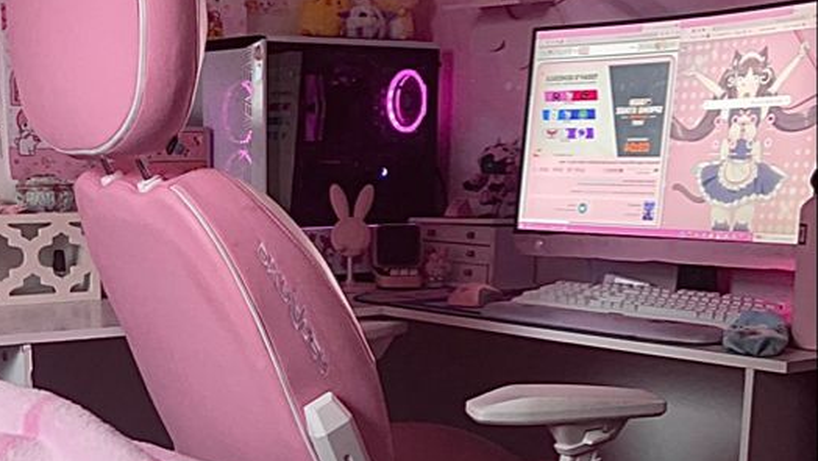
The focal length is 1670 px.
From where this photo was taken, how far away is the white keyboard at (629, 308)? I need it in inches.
97.4

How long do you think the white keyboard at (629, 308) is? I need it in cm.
46.4

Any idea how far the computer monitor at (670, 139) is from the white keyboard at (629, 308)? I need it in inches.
17.0

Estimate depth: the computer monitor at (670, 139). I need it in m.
2.086

